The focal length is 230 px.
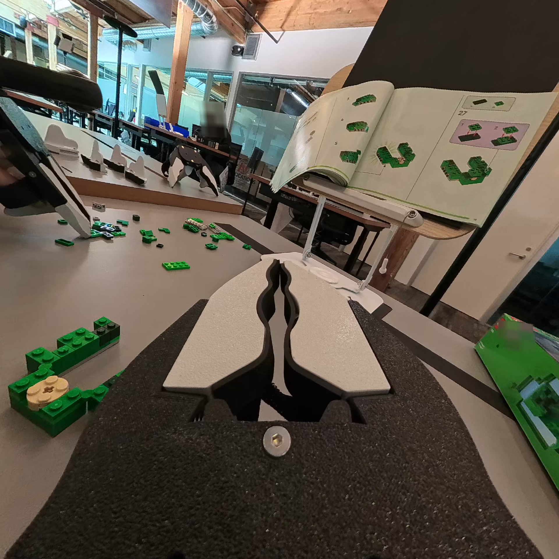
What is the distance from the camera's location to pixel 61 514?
0.140 ft

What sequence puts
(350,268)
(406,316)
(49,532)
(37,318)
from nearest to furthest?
1. (49,532)
2. (37,318)
3. (406,316)
4. (350,268)

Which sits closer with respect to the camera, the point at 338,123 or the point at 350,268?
the point at 338,123

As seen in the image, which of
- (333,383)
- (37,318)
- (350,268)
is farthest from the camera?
(350,268)

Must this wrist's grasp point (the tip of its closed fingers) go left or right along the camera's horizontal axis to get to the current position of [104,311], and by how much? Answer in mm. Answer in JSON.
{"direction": "left", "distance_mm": 156}

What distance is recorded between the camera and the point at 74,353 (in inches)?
5.95

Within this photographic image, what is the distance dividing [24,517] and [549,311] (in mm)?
4124

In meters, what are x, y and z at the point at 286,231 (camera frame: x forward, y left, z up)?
(3.938, -0.115, 0.814)

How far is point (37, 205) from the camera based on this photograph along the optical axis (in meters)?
0.263

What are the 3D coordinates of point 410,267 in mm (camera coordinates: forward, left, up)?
(3384, -1896, 166)

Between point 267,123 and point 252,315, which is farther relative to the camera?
point 267,123

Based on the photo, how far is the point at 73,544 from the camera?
3.7cm

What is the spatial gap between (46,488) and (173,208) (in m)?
0.547

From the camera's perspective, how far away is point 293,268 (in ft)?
0.376

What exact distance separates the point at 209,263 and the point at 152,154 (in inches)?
173.35

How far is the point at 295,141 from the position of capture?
0.444 m

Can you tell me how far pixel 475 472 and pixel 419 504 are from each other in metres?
0.017

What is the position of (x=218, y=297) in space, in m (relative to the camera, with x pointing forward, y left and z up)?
(0.095, 0.025, -0.008)

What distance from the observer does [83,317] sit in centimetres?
19.6

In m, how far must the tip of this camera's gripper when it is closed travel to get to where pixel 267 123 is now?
5.687

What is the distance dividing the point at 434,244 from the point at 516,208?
2.848ft

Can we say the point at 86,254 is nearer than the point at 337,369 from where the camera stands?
No

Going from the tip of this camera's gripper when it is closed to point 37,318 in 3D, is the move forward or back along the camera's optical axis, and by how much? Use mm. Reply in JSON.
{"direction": "forward", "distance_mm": 38}

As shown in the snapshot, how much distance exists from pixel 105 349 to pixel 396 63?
0.555m

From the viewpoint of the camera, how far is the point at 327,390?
0.209 ft

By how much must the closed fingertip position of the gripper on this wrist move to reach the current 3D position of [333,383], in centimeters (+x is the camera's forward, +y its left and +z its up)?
(-7.9, -1.5, -3.9)

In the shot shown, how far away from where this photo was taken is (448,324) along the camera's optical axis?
253.7cm
